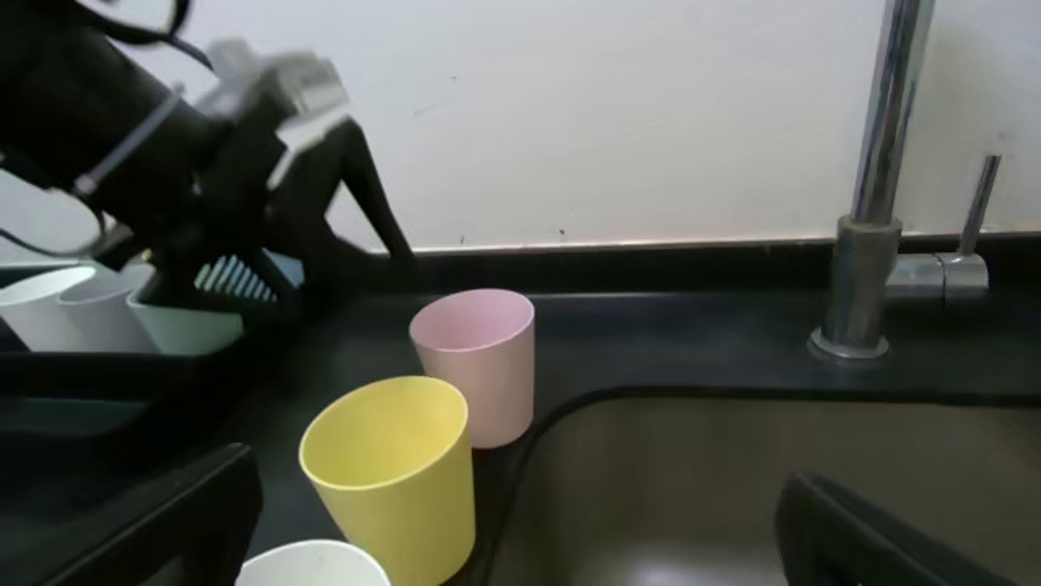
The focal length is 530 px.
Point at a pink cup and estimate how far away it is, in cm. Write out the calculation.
Location: (480, 367)
Endpoints: (423, 368), (534, 368)
Apparent size = 534 - 423 = 111 px
Actual size ≈ 6.7 cm
Distance from the camera = focal length × actual size / apparent size = 530 × 6.7 / 111 = 32.0 cm
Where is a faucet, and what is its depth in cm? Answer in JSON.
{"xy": [872, 194], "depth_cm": 33.9}
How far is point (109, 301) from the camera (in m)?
0.42
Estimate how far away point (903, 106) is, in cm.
31.6
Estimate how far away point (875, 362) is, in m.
0.36
